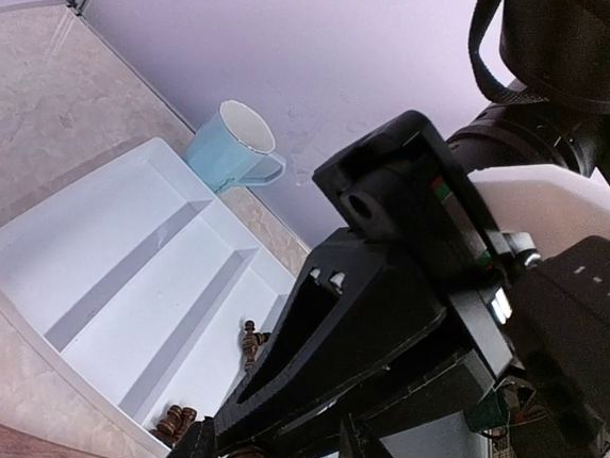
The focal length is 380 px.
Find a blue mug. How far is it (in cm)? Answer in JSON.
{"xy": [234, 142], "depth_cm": 39.1}
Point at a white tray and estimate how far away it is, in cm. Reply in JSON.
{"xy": [133, 280], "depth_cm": 34.4}
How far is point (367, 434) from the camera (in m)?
0.080
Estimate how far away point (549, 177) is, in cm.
6.4
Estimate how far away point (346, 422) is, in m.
0.088
